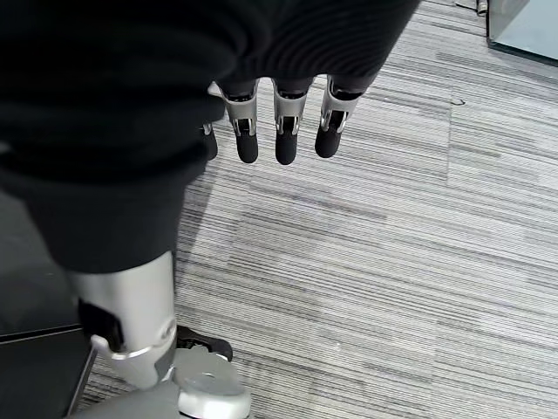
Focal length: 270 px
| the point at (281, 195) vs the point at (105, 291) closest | point at (105, 291) |
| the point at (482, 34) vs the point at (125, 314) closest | point at (125, 314) |
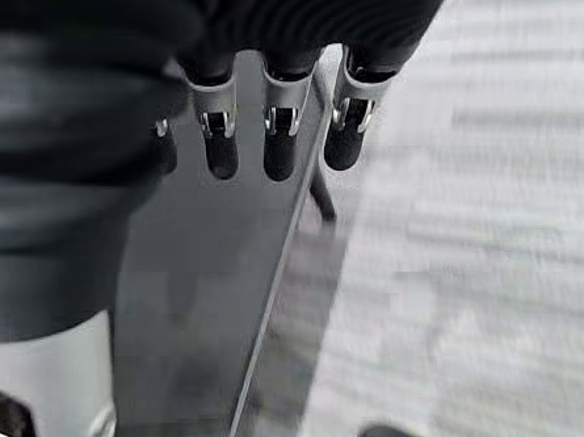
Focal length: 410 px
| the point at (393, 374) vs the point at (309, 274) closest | point at (393, 374) |
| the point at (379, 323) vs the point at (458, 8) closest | point at (379, 323) |
